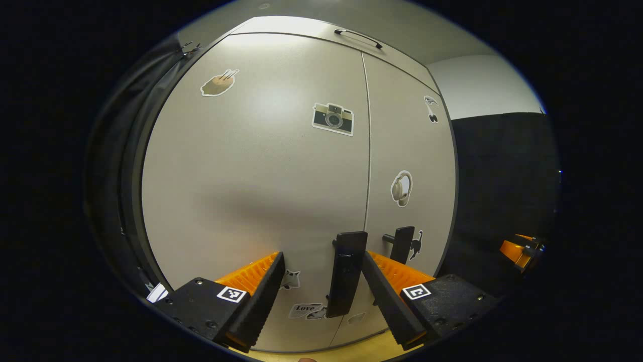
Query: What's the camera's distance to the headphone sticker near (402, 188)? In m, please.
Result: 0.194 m
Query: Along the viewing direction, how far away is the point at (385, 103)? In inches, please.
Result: 7.6 in
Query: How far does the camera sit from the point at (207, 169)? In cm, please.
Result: 12.9 cm
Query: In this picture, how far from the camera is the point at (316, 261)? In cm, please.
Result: 15.7 cm
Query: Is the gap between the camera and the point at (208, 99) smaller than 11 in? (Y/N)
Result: Y
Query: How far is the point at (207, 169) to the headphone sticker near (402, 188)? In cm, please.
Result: 23.0 cm
